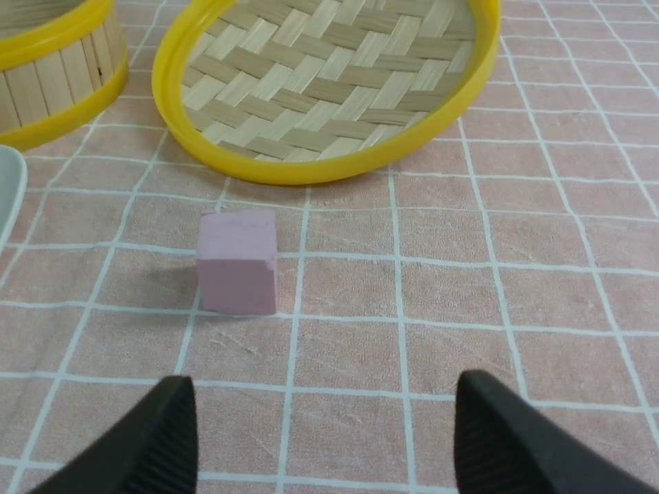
the shallow yellow-rimmed woven disc @ (327, 82)/point (565, 200) farther from lens: The shallow yellow-rimmed woven disc @ (327, 82)
pink checked tablecloth pixel: (533, 226)
small pink cube pixel: (237, 263)
